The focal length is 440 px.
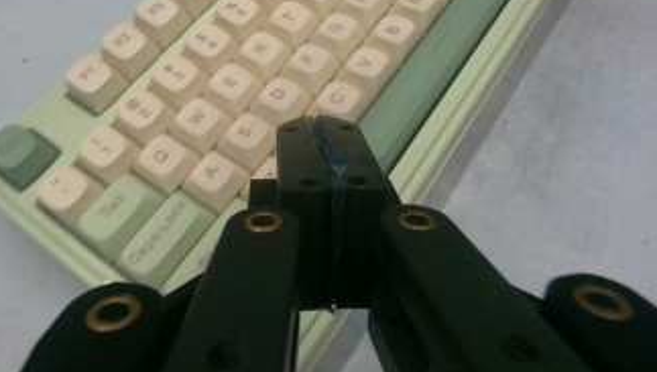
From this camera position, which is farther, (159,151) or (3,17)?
(3,17)

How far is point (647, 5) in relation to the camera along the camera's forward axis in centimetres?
20.7

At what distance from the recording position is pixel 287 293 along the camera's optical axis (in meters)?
0.062

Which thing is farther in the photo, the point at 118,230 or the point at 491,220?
the point at 491,220

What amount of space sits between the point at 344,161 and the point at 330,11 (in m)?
0.108

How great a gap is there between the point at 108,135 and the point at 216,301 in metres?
0.113

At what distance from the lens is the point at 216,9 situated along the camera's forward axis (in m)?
0.182

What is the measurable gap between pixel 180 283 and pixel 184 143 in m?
0.051

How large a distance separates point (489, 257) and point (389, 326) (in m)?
0.088

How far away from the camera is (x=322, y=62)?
16.4 cm

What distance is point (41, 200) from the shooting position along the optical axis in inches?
5.45

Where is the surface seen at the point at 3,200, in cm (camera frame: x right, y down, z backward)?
(-11.6, 0.5, -14.7)

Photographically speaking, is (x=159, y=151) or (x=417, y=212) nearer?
(x=417, y=212)

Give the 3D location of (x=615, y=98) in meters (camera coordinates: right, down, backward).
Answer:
(0.114, -0.035, -0.185)

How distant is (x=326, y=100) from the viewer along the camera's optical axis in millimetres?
156

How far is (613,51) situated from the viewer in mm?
196

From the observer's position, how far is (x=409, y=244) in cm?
7.4
